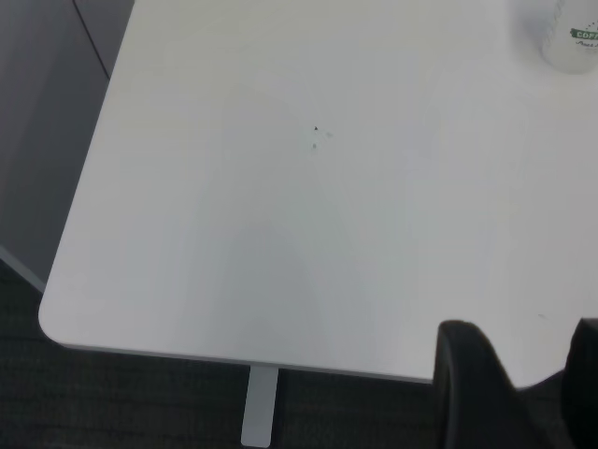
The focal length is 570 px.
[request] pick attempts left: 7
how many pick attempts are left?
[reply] There are 7 pick attempts left.
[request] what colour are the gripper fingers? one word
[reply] Black
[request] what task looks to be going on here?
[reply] It's not clear from this photo, the gripper is just over the near edge of a mostly empty table and isn't visibly handling anything.
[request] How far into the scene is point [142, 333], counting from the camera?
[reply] 483 mm.
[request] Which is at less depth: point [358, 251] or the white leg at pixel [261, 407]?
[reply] Point [358, 251].
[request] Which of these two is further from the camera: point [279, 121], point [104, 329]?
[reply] Point [279, 121].
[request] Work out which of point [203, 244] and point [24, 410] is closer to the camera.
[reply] Point [203, 244].
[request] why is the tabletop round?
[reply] It isn't round, it has straight edges and a rounded corner.
